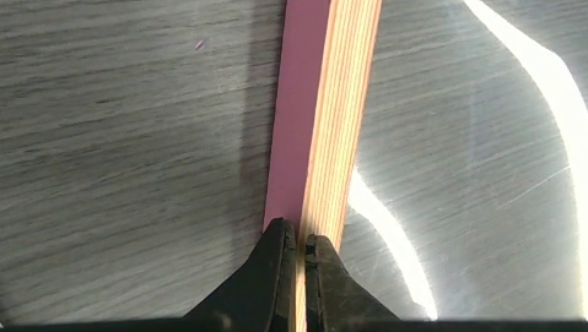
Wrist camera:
How far away does the rail located at x=336, y=44 sit from the point where this was shot? In mm, please. A rough figure will do. Don't use digits.
=> One hundred twenty-nine millimetres.
Need to know how much deeper the point at x=181, y=178 is than the point at x=90, y=36. In mm, please. A rough figure will do. Don't use digits.
=> Twenty-five millimetres.
Please report how much more distance separates the camera from the point at x=156, y=158 than from the point at x=333, y=266. In mm, please. A rough figure will do. Don't use digits.
=> Twenty-six millimetres.
In three-dimensional space, how far apart are the point at x=333, y=266 and the rail located at x=336, y=44? In mm, please. A rough figure will do. Don't use digits.
=> Fifty-four millimetres.
Estimate the camera's range to the point at x=427, y=131. In mm, please. A rough figure will do. Don't use digits.
=> One hundred eighty-six millimetres.
